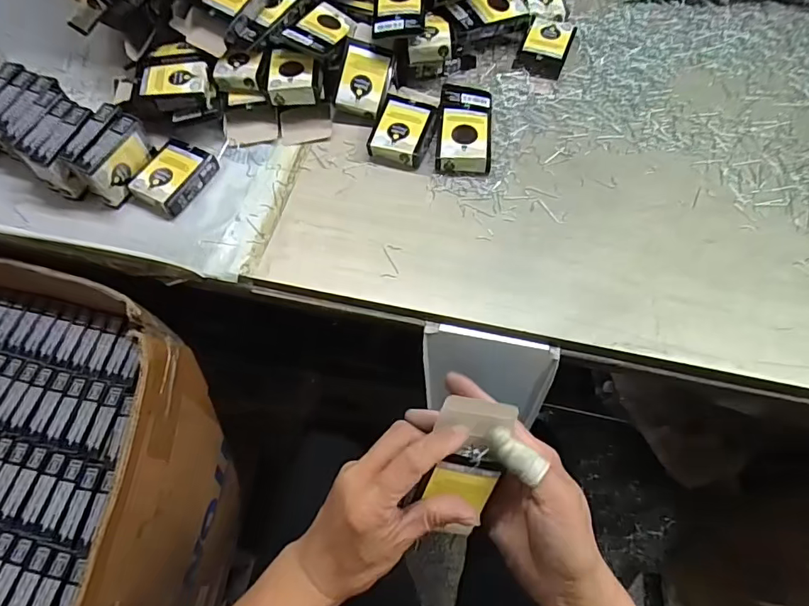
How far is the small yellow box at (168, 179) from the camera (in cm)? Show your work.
Edge pixels: (204, 150), (151, 209)
Actual span ≈ 7.9 cm
Apparent span = √((204 - 151)² + (209 - 150)²) = 79 px
Focal length ≈ 490 px
Distance from the camera = focal length × actual span / apparent span = 490 × 7.9 / 79 = 49.0 cm
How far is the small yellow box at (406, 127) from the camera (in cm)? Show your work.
Edge pixels: (413, 100), (392, 163)
Actual span ≈ 6.9 cm
Apparent span = √((413 - 392)² + (163 - 100)²) = 66 px
Distance from the camera = focal length × actual span / apparent span = 490 × 6.9 / 66 = 51.2 cm
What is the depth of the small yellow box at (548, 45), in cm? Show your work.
Edge pixels: (555, 21), (533, 76)
Actual span ≈ 6.7 cm
Apparent span = √((555 - 533)² + (76 - 21)²) = 59 px
Distance from the camera = focal length × actual span / apparent span = 490 × 6.7 / 59 = 55.6 cm
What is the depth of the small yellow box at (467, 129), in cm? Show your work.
Edge pixels: (467, 86), (462, 174)
Actual span ≈ 9.1 cm
Apparent span = √((467 - 462)² + (174 - 86)²) = 88 px
Distance from the camera = focal length × actual span / apparent span = 490 × 9.1 / 88 = 50.7 cm
